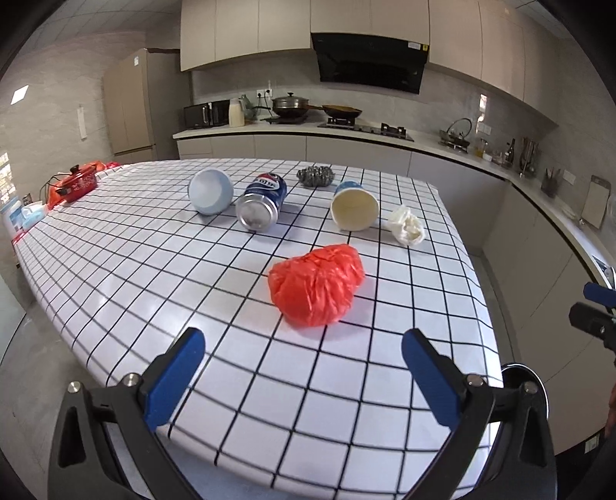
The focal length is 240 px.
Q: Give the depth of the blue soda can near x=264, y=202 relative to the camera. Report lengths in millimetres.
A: 309
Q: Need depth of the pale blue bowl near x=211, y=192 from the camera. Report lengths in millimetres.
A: 372
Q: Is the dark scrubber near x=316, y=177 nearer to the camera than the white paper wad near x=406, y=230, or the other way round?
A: white paper wad
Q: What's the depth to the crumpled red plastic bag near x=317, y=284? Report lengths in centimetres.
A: 20.6
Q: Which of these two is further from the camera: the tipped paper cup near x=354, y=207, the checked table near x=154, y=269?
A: tipped paper cup
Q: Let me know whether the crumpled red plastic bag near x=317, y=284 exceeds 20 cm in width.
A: No
